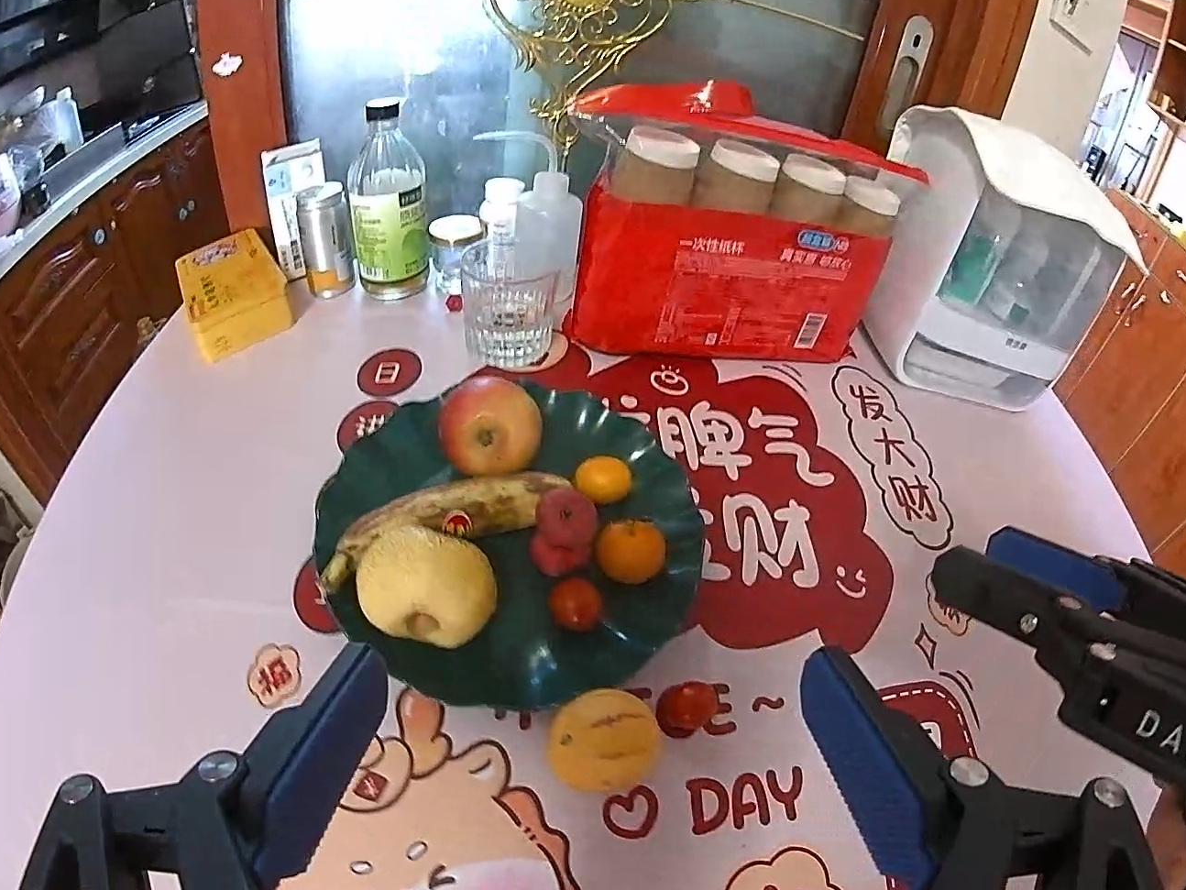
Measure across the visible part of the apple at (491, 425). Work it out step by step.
True size ≈ 6.6 cm
Opposite edges: (439, 428), (543, 423)
Size in pixels = √((543 - 439)² + (428 - 423)²) = 104 px
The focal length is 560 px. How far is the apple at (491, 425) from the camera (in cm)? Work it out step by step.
Distance = focal length × true size / size in pixels = 560 × 6.6 / 104 = 35.5 cm
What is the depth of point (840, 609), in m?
0.352
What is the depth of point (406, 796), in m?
0.253
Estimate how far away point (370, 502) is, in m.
0.346
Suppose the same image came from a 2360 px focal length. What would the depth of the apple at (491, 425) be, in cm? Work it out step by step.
Distance = focal length × true size / size in pixels = 2360 × 6.6 / 104 = 149.8 cm
